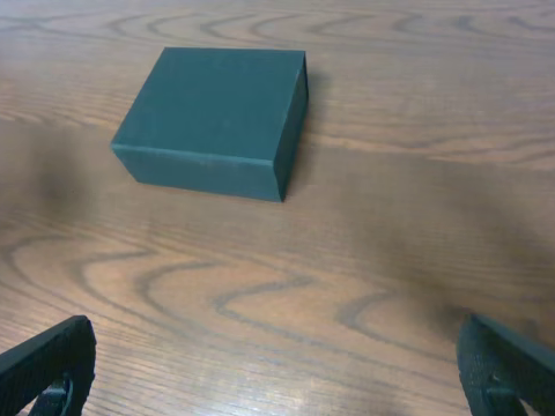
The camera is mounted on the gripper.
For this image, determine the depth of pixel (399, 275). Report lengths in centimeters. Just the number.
40
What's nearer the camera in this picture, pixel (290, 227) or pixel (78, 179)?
pixel (290, 227)
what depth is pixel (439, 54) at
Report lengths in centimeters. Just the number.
56
